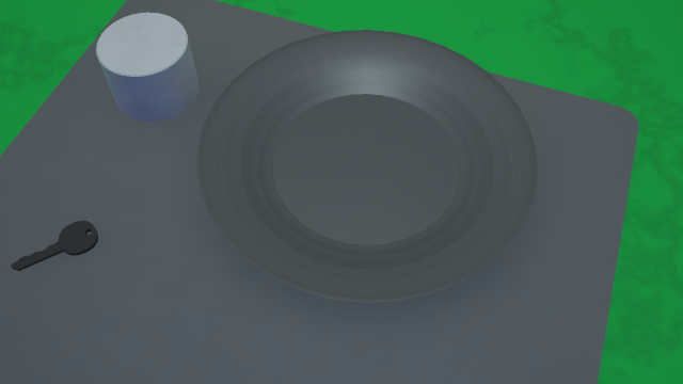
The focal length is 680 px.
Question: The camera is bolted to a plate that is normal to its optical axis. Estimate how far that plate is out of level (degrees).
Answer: 34 deg.

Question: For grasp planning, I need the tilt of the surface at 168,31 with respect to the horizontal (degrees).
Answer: 0 deg.

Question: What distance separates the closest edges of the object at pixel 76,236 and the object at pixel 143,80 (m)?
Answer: 0.084 m.

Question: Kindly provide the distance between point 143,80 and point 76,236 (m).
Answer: 0.105 m.

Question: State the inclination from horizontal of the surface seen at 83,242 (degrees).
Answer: 1 deg.

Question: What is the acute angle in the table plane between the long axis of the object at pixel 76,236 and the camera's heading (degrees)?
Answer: 60 deg.

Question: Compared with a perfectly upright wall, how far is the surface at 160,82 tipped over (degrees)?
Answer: 0 deg.

